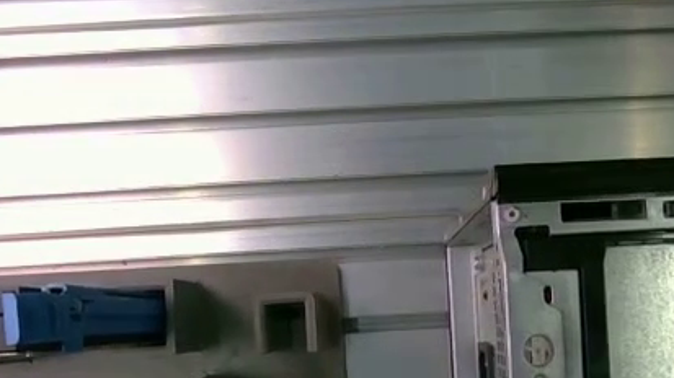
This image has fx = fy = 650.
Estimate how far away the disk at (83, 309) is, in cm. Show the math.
Real size: about 2.4 cm
Edge pixels: (83, 287), (83, 349)
Size in the image = 349 - 287 = 62 px
Depth = focal length * real size / size in the image = 650 * 2.4 / 62 = 25.2 cm
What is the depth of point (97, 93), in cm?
36.3
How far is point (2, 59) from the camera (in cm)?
36.3
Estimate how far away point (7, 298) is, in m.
0.196
